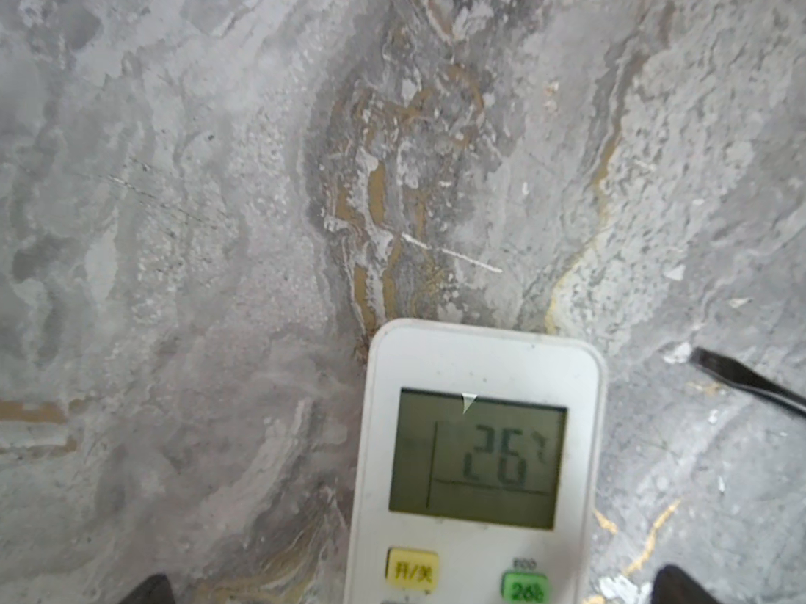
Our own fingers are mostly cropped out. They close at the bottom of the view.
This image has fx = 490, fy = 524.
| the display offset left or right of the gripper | right: 0.7 inches |
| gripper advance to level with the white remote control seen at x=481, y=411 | 1.2 inches |
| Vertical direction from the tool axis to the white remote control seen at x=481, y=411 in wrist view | up |
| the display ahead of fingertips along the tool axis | 1.1 inches |
